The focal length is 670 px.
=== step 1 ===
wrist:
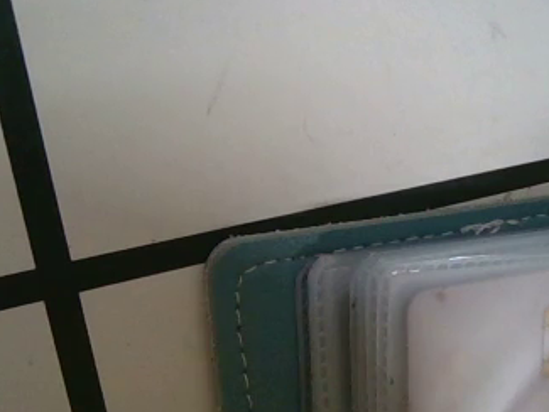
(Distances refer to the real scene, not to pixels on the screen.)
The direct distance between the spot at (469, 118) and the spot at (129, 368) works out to six centimetres.
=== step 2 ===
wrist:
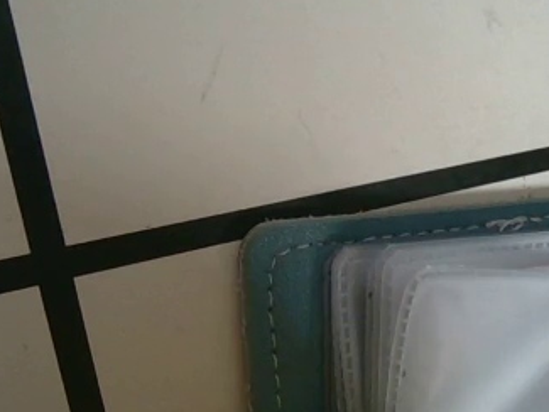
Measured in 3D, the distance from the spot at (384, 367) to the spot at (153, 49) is five centimetres.
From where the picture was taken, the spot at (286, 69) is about nine centimetres away.
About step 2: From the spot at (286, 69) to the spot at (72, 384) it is five centimetres.
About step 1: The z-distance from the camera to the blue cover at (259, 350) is nine centimetres.
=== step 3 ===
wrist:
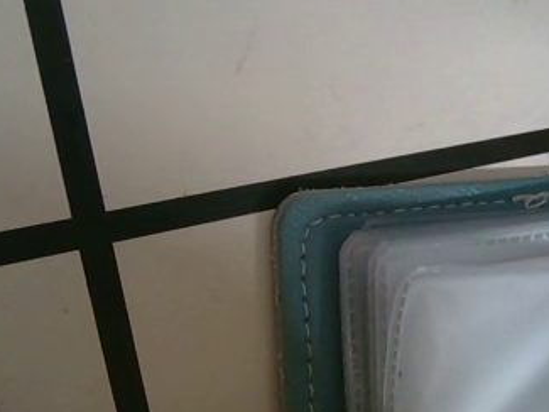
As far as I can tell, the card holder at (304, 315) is nine centimetres from the camera.
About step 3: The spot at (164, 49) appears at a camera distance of nine centimetres.
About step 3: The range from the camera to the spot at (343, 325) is nine centimetres.
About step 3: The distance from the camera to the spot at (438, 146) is ten centimetres.
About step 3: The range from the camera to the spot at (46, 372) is nine centimetres.
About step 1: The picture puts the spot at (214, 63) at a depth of nine centimetres.
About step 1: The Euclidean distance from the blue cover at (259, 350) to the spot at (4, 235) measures three centimetres.
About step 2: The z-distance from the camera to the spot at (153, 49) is nine centimetres.
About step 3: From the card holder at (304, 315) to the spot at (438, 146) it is three centimetres.
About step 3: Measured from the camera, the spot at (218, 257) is nine centimetres away.
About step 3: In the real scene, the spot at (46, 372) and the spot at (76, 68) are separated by four centimetres, point to point.
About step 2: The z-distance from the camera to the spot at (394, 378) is nine centimetres.
